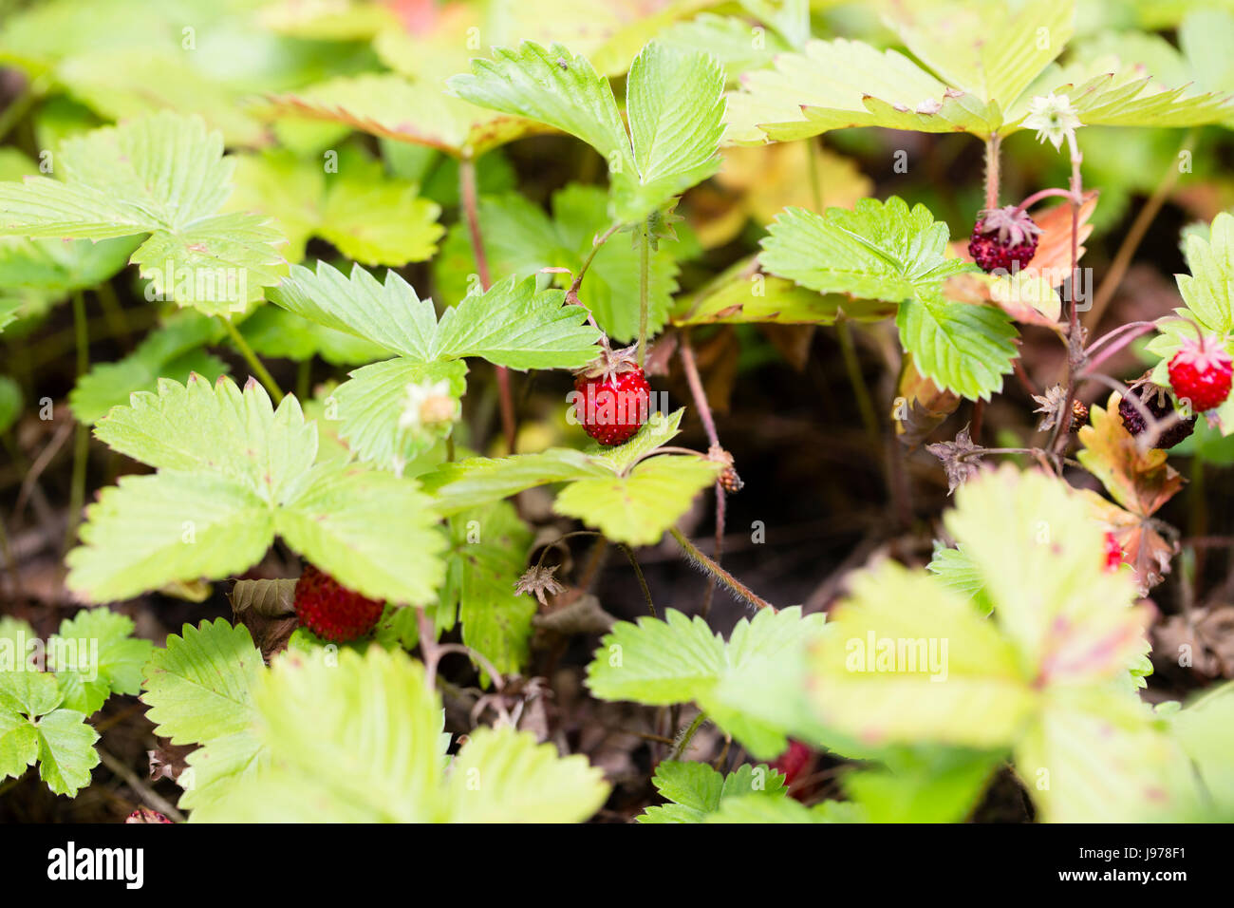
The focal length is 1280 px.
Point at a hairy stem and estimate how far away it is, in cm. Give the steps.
Location: (1075, 312)
Endpoints: (1060, 456), (1073, 130)
Size in pixels = √((1073 - 1060)² + (456 - 130)²) = 326 px
Actual size ≈ 4.8 cm
Depth = focal length · actual size / size in pixels = 1280 · 4.8 / 326 = 18.8 cm
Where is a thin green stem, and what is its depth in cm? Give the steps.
Location: (486, 280)
Endpoints: (464, 157), (514, 451)
Size in pixels = √((514 - 464)² + (451 - 157)²) = 298 px
Actual size ≈ 5.6 cm
Depth = focal length · actual size / size in pixels = 1280 · 5.6 / 298 = 24.1 cm
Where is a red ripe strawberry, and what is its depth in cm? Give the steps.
Location: (612, 397)
Endpoints: (606, 444), (617, 349)
Size in pixels = √((617 - 606)² + (444 - 349)²) = 96 px
Actual size ≈ 1.4 cm
Depth = focal length · actual size / size in pixels = 1280 · 1.4 / 96 = 18.7 cm
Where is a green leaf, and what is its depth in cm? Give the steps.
Location: (393, 754)
Endpoints: (259, 731), (607, 791)
Size in pixels = √((607 - 259)² + (791 - 731)²) = 353 px
Actual size ≈ 4.4 cm
Depth = focal length · actual size / size in pixels = 1280 · 4.4 / 353 = 16.0 cm
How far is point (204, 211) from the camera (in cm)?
21.4
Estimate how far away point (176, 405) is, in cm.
18.8
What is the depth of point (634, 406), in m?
0.191
